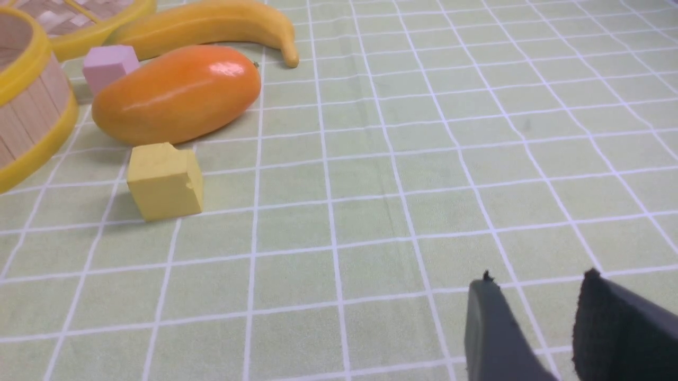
[request] For this image, determine the depth of the surface at [204, 317]. Report lengths in meters. Digits only.
[reply] 0.253
[request] For this image, determine the depth of the surface at [188, 254]. Report lengths in meters. Digits only.
[reply] 0.285
[request] For this image, determine the depth of the surface at [306, 207]. Report lengths in meters. Digits only.
[reply] 0.308
[request] For this image, determine the depth of the surface at [101, 184]. Report lengths in meters. Digits only.
[reply] 0.335
[request] For this image, determine the depth of the surface at [170, 332]. Report lengths in meters. Digits only.
[reply] 0.248
[request] For this image, determine the depth of the surface at [635, 85]. Report lengths in meters. Digits only.
[reply] 0.378
[request] How far is the surface at [273, 41] from me, looking through this camera, in meters? Digits only.
[reply] 0.458
[request] Quick check: how far is the surface at [170, 332] from the surface at [306, 207], in meters? Digits only.
[reply] 0.108
